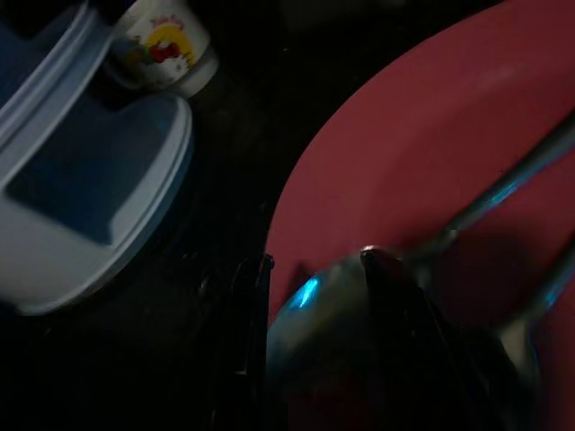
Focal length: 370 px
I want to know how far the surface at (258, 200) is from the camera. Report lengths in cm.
22.7
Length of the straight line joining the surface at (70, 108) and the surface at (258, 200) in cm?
12.9
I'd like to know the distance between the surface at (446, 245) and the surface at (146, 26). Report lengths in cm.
30.7
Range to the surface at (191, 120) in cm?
32.0
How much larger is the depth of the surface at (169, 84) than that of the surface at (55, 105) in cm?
13.5
